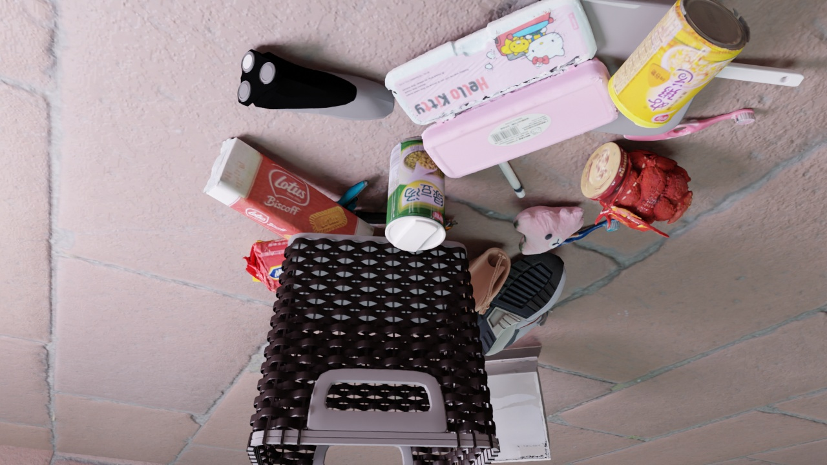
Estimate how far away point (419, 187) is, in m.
0.655
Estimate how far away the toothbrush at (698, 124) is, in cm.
65.7
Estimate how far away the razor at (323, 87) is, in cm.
60.6
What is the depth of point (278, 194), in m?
0.721
